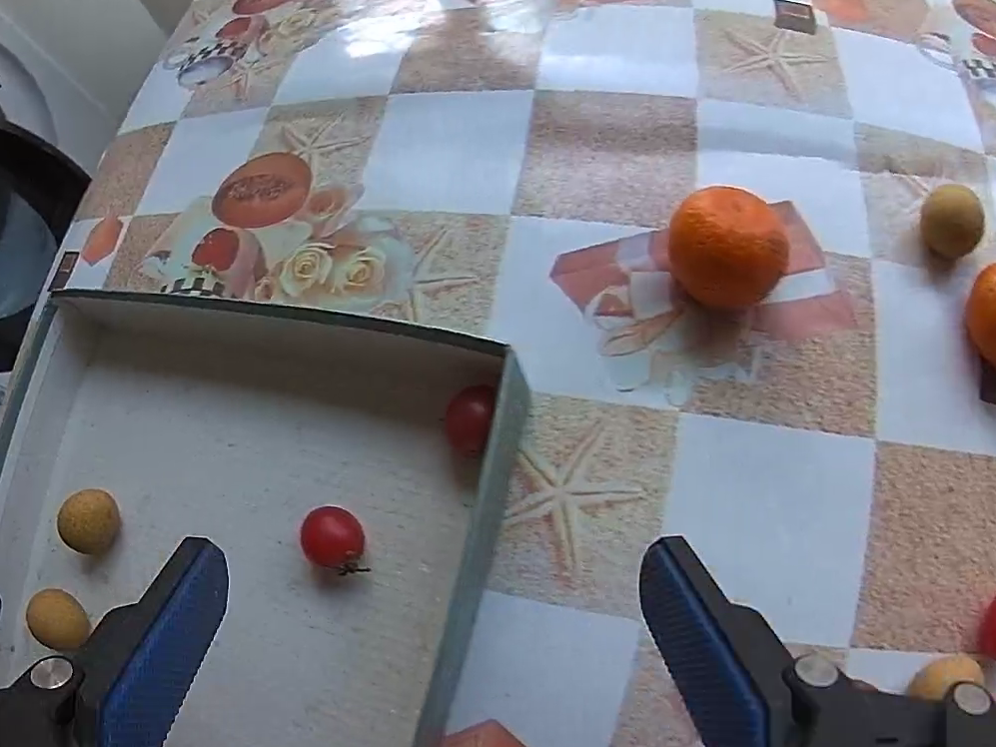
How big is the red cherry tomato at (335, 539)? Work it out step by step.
True span ≈ 1.9 cm
Opposite edges: (301, 541), (365, 539)
Span in the image = √((365 − 301)² + (541 − 539)²) = 64 px
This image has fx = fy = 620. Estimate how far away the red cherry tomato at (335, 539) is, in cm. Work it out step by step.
Distance = focal length × true span / span in the image = 620 × 1.9 / 64 = 18.4 cm
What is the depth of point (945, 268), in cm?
15.7
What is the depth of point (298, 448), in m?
0.207
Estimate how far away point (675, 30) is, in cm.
22.0
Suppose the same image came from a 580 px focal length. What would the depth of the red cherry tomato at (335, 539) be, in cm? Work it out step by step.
Distance = focal length × true span / span in the image = 580 × 1.9 / 64 = 17.2 cm
